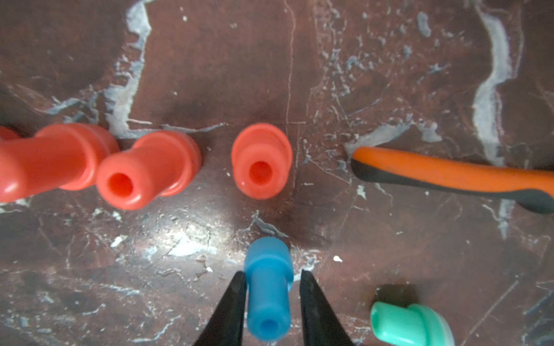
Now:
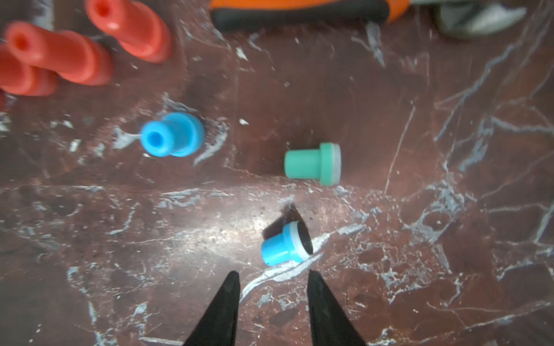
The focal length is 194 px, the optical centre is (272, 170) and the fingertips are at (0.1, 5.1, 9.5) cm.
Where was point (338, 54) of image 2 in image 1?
[464, 216]
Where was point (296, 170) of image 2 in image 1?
[392, 338]
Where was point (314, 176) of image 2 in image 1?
out of view
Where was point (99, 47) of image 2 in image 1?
[194, 149]
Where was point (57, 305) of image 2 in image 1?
out of view
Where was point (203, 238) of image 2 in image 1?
out of view
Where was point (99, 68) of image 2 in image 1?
[191, 179]
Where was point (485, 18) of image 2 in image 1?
out of view
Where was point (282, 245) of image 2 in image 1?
out of view
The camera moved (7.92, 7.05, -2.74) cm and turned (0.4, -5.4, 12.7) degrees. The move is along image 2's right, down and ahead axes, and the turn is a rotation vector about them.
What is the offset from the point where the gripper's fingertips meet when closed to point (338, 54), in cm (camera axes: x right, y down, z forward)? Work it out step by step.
In image 1: (464, 216)
Lens distortion: small
Corrected for the turn = (464, 216) rotated by (-0.4, 5.4, -12.7) degrees = (511, 172)
Disparity in x = 511 - 338 = 173 px
Pixels from centre = 511 - 272 = 239 px
Depth = (focal length × move right - pixels from centre × move ahead) / disparity = (194 × 7.92 - 239 × (-2.74)) / 173 = (1536.48 - (-654.86)) / 173 = 2191.34 / 173 = 12.7 cm
Right of the camera ≈ 4.3 cm
Down from the camera ≈ -7.1 cm
From the fingertips = (right, down, depth) - fingertips = (4.3, -7.1, 12.7) - (0.1, 5.1, 9.5) = (4.2, -12.2, 3.2) cm
Would closing now pinch that exact spot? no
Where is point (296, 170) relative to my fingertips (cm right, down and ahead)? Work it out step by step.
In image 1: (392, 338)
Lens distortion: small
Corrected for the turn = (392, 338) rotated by (-0.4, 5.4, -12.7) degrees = (458, 318)
Disparity in x = 458 - 296 = 162 px
Pixels from centre = 458 - 272 = 186 px
Depth = (focal length × move right - pixels from centre × move ahead) / disparity = (194 × 7.92 - 186 × (-2.74)) / 162 = (1536.48 - (-509.64)) / 162 = 2046.12 / 162 = 12.6 cm
Right of the camera = (x - centre x) × depth / focal length = (296 - 272) × 12.6 / 194 = 1.6 cm
Down from the camera = (y - centre y) × depth / focal length = (170 - 170) × 12.6 / 194 = 0.0 cm
From the fingertips = (right, down, depth) - fingertips = (1.6, 0.0, 12.6) - (0.1, 5.1, 9.5) = (1.5, -5.1, 3.1) cm
Would closing now pinch that exact spot? no
